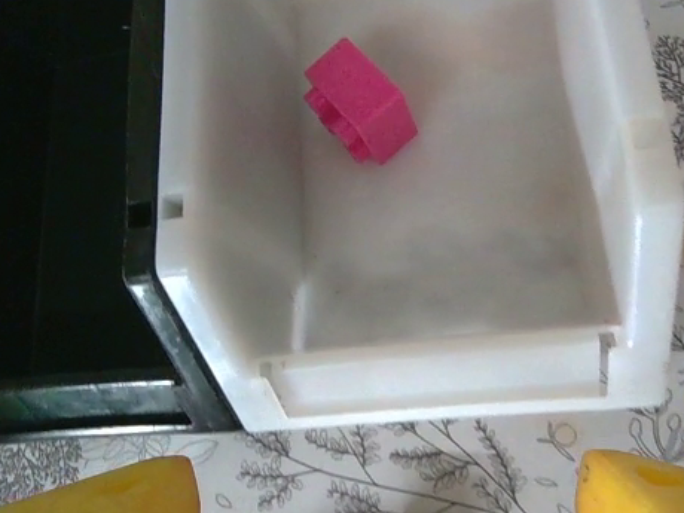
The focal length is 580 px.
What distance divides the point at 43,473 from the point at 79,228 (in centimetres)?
10.0

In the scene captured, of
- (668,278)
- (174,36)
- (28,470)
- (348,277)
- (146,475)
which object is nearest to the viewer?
(146,475)

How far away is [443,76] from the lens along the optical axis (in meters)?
0.219

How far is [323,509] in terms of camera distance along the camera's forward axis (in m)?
0.198

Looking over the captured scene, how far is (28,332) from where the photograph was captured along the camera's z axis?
239 millimetres

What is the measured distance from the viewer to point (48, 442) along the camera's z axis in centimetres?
23.8

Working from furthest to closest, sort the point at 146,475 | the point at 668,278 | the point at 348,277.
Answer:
the point at 348,277
the point at 668,278
the point at 146,475

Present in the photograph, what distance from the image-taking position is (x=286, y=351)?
0.620 ft

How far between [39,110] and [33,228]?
2.14 inches

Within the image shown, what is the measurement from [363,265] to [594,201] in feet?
0.270

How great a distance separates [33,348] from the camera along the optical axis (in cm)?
23.9

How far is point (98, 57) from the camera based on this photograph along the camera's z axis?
0.271 metres

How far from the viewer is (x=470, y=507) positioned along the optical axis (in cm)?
18.3

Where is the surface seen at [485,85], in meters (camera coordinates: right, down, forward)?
(0.054, -0.064, 0.213)

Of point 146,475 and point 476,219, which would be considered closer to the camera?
point 146,475

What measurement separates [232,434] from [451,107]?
0.477 feet

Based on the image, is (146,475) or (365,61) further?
(365,61)

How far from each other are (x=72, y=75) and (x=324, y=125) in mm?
136

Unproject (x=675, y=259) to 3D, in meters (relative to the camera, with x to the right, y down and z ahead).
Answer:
(0.073, 0.001, 0.122)

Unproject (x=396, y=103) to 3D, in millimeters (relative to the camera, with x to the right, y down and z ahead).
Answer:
(18, -51, 193)

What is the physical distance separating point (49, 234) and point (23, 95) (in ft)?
0.198

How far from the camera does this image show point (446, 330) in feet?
0.649

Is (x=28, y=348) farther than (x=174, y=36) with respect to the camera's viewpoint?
Yes
